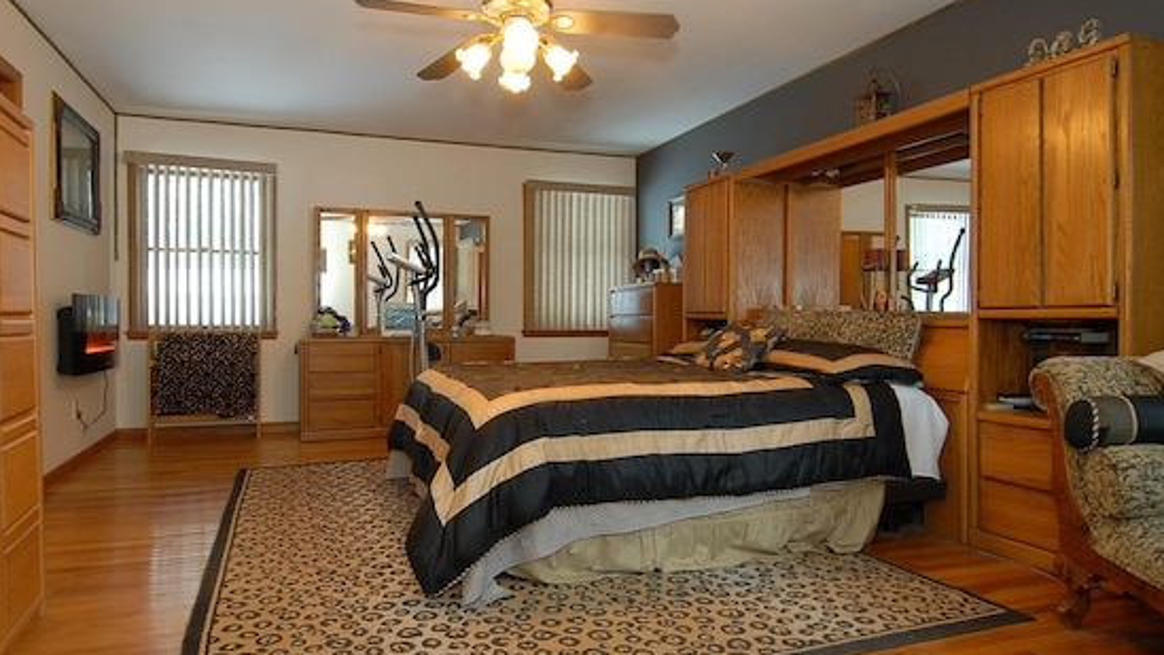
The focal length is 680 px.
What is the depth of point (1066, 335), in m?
2.793
